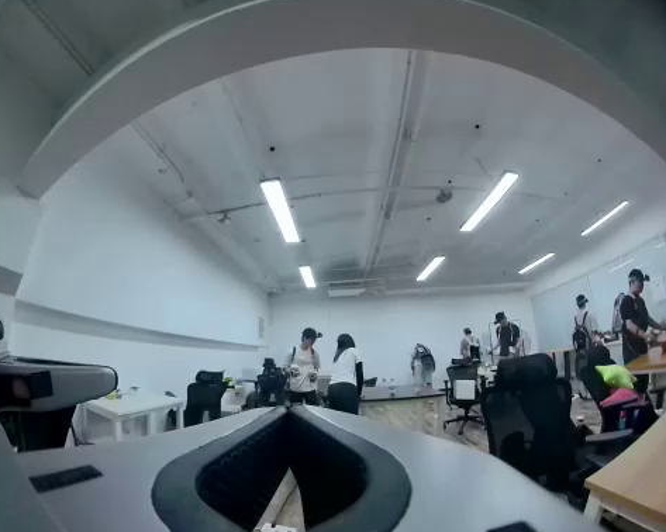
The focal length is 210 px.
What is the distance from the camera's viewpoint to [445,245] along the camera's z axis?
529.8 cm

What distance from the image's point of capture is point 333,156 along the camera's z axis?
2.57m

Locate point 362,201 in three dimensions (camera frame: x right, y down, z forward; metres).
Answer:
(0.482, -1.027, 3.455)

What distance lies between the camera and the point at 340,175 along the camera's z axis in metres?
2.81

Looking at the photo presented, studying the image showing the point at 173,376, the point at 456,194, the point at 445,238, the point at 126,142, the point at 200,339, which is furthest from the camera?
the point at 445,238

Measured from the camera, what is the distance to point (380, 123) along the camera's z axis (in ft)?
7.17

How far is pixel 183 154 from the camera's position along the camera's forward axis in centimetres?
197.2

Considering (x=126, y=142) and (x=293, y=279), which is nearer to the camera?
(x=126, y=142)

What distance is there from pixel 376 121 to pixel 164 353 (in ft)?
12.29

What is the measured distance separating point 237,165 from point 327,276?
3.85m

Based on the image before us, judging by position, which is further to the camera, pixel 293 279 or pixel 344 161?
pixel 293 279

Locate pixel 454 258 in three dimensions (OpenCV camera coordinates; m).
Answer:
(3.459, -0.290, 5.917)

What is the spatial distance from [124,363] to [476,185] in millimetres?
5632

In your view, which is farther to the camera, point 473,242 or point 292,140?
point 473,242

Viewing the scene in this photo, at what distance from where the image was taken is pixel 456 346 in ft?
16.85

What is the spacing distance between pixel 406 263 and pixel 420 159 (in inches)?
136.08

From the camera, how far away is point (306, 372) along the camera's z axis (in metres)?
2.60

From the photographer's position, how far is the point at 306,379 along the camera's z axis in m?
2.59

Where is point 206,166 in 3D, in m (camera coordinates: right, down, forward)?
(-1.460, -1.253, 2.218)

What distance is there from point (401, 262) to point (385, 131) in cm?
413.1

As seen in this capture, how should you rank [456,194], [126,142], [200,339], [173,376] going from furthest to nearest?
1. [456,194]
2. [200,339]
3. [173,376]
4. [126,142]

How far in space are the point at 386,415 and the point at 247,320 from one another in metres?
3.49

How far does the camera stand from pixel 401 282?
5812 millimetres
